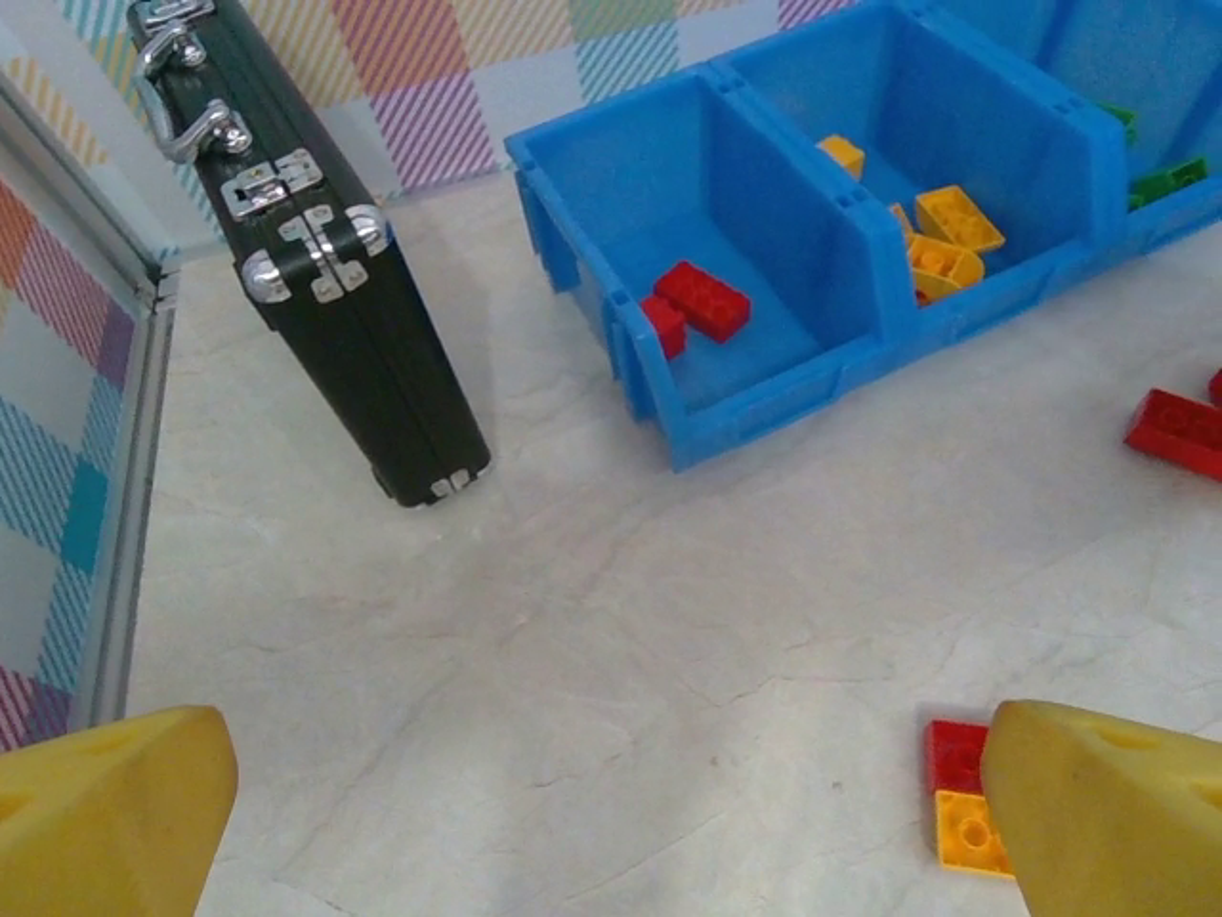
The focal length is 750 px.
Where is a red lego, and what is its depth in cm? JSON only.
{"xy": [715, 306], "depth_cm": 51.2}
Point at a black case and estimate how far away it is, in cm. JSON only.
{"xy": [325, 276], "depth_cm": 31.1}
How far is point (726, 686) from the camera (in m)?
0.400
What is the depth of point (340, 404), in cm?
37.1
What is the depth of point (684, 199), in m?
0.576
